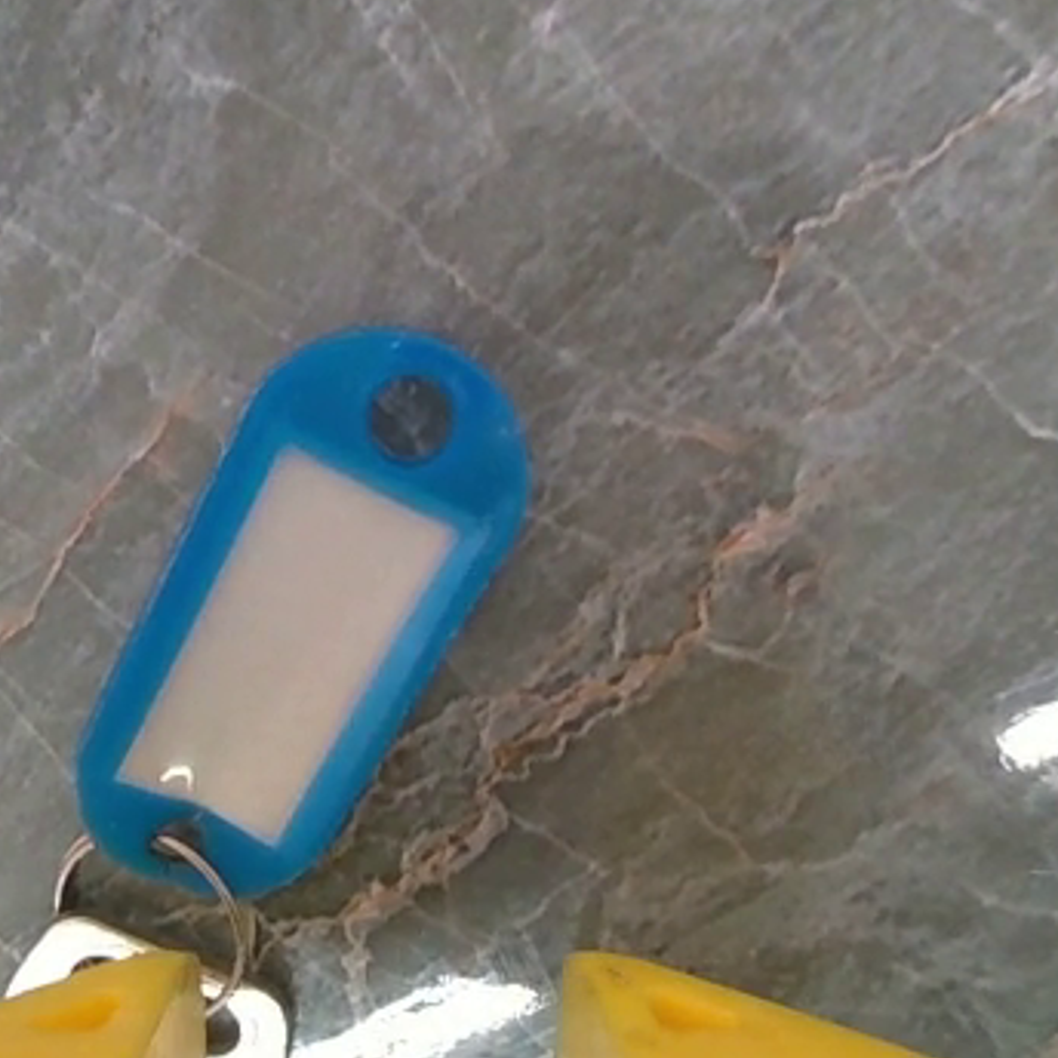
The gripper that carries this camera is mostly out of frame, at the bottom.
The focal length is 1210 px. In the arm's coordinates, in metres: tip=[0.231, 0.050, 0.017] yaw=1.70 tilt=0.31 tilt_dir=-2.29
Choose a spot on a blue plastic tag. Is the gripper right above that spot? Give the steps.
Blue plastic tag: pixel (306, 598)
Where the gripper would land: (398, 964)
Error right in the picture ≈ -0.007 m
Error up in the picture ≈ 0.032 m
Picture right, in the arm's axes = (cos(yaw), sin(yaw)) = (cos(1.70), sin(1.70)) = (-0.129, 0.992)
Picture up, in the arm's axes = (-sin(yaw), cos(yaw)) = (-0.992, -0.129)
Move = error right * picture right + error up * picture up = -0.007 * (-0.129, 0.992) + 0.032 * (-0.992, -0.129) = (-0.031, -0.011) m
New position = tip + move = (0.231, 0.050) + (-0.031, -0.011) = (0.200, 0.039) m
Length of the move = sqrt((-0.031)^2 + (-0.011)^2) = 0.033 m
Lined up (within 0.02 m)? 0.033 >= 0.02, so no
